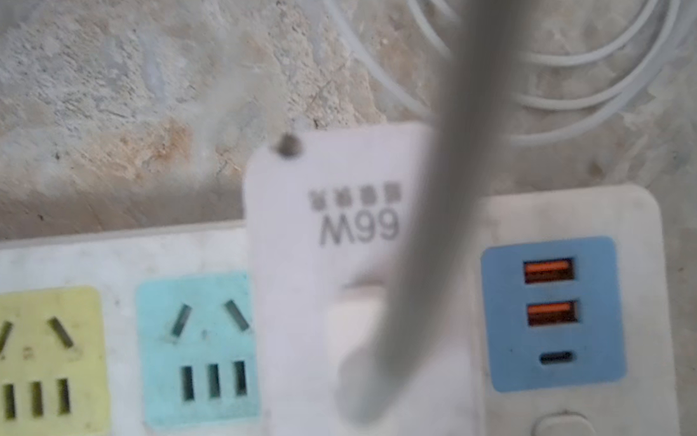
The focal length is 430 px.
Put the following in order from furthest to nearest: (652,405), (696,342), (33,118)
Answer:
(33,118)
(696,342)
(652,405)

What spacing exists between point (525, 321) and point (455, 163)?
0.173 ft

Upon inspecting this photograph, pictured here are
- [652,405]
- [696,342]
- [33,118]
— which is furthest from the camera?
[33,118]

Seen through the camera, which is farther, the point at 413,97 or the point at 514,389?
the point at 413,97

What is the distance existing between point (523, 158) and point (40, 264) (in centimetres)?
13.3

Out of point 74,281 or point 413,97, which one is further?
point 413,97

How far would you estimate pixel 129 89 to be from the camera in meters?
0.148

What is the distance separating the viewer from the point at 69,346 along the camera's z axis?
0.111 m

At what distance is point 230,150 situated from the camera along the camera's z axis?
0.143 m

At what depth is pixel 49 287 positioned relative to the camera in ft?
0.368

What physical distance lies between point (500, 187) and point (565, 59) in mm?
43

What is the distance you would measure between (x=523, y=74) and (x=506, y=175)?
0.031 meters

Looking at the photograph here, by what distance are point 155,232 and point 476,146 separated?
93 mm

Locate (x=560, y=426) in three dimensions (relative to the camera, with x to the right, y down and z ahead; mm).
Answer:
(53, 49, 97)

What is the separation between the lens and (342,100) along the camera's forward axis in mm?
140

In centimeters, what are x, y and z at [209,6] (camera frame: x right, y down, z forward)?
(-4.2, -6.1, 14.7)

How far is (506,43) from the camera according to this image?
13.6 centimetres

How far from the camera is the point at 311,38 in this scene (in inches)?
5.64

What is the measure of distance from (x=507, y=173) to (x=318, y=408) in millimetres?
103

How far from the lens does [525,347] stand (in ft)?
0.329

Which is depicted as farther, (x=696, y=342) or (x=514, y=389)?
(x=696, y=342)

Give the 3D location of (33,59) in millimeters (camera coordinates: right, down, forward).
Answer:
(-95, -45, 152)

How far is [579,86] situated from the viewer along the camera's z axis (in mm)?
133
